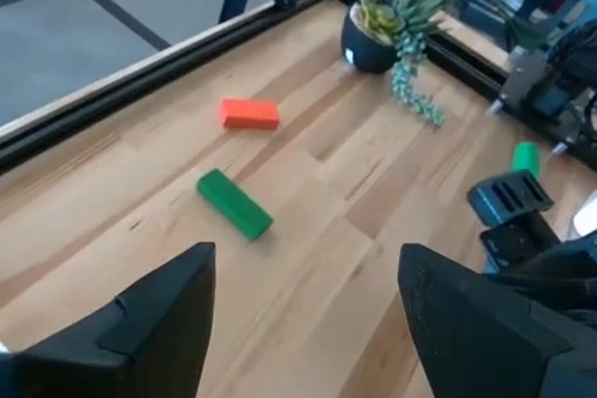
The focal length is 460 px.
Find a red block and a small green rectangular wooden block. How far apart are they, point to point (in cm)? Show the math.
Red block: at (245, 113), depth ≈ 48.9 cm
Small green rectangular wooden block: at (217, 187), depth ≈ 41.8 cm
Offset in the image plane ≈ 8.2 cm
Depth offset = 48.9 − 41.8 = 7.1 cm
Distance = √(offset in the image plane² + depth offset²) = √(8.2² + 7.1²) = 10.8 cm
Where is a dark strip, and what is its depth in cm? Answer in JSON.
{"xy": [122, 14], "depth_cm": 196.6}
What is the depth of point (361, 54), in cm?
60.5
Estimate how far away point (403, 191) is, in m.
0.510
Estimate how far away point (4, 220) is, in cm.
35.2
